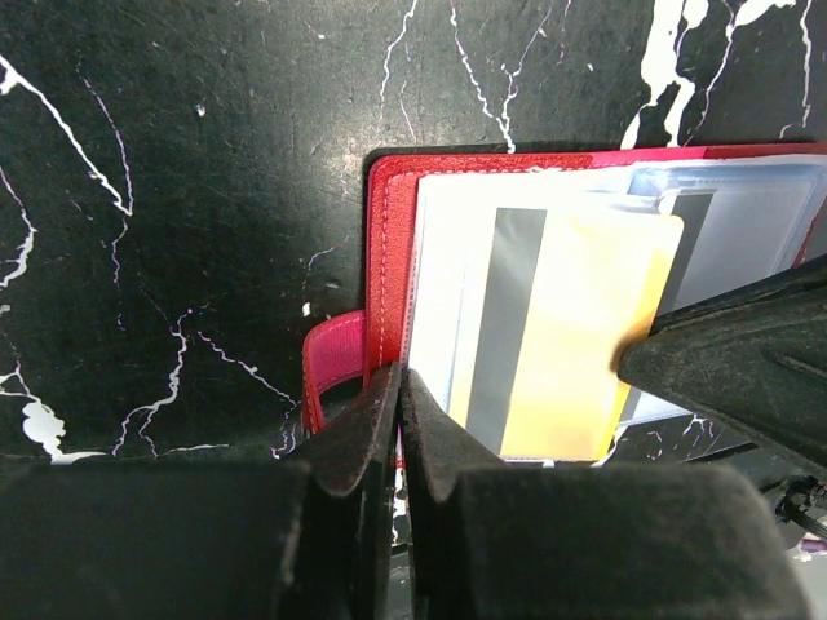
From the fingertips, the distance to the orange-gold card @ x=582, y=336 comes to 5.4 cm.
